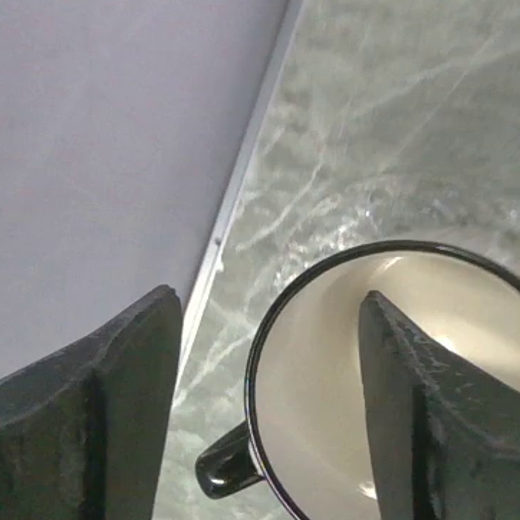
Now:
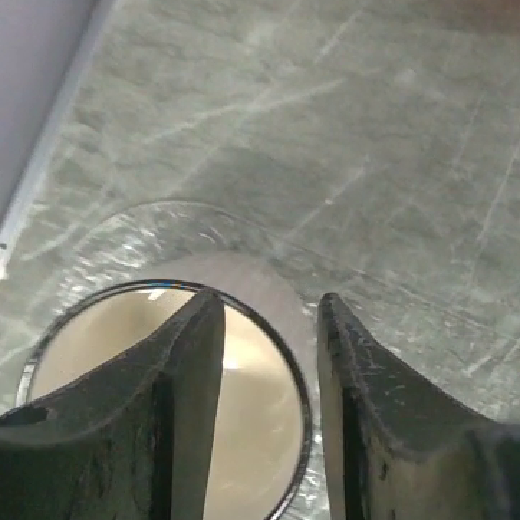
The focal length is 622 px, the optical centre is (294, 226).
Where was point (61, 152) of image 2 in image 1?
[269, 136]
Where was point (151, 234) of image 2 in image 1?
[367, 214]
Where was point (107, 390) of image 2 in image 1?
on the gripper
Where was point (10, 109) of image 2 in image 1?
[219, 98]
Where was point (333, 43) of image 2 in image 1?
out of view
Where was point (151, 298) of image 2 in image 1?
[384, 266]
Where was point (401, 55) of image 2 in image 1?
out of view
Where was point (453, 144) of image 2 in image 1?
out of view
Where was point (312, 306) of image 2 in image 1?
out of view
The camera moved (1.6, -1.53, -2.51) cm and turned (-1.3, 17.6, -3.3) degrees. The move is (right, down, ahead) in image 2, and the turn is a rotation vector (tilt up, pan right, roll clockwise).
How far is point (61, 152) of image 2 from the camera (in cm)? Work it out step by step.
Same point in image 1: (269, 136)
Lens distortion: small
With the camera's turn undone = (269, 136) rotated by (1.3, -17.6, 3.3) degrees = (75, 108)
Shift in y = 108 − 152 = -44 px
Pixels from centre = 108 − 226 = -118 px
Depth = (focal length × move down − pixels from centre × move ahead) ÷ shift = (622 × (-1.53) − (-118) × (-2.51)) ÷ (-44) = (-951.66 − 296.18) ÷ (-44) = -1247.84 ÷ (-44) = 28.4 cm
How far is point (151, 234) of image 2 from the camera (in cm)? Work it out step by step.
Same point in image 1: (367, 214)
Lens distortion: small
With the camera's turn undone = (367, 214) rotated by (1.3, -17.6, 3.3) degrees = (175, 198)
Shift in y = 198 − 234 = -36 px
Pixels from centre = 198 − 226 = -28 px
Depth = (focal length × move down − pixels from centre × move ahead) ÷ shift = (622 × (-1.53) − (-28) × (-2.51)) ÷ (-36) = (-951.66 − 70.28) ÷ (-36) = -1021.94 ÷ (-36) = 28.4 cm
